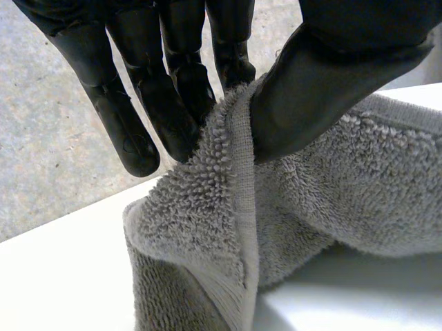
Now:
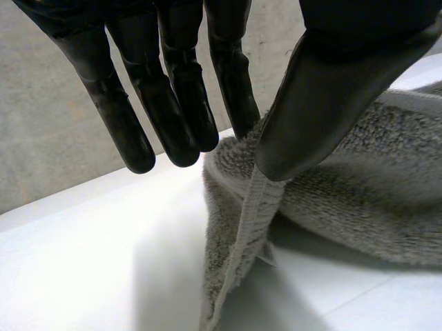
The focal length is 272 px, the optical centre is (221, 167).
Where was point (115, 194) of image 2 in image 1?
[31, 259]
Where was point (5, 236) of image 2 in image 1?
out of view
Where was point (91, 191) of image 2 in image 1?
[1, 257]
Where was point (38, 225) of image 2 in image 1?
out of view
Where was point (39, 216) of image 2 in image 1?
out of view
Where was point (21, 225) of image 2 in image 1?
out of view
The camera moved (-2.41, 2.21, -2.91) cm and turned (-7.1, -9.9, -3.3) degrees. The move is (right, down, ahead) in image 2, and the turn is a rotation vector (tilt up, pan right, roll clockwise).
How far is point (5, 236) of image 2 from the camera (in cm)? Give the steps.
In image 1: out of view, so can't triangulate
Depth ≈ 43.7 cm
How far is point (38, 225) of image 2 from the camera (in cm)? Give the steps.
In image 1: out of view, so can't triangulate
Depth ≈ 44.1 cm
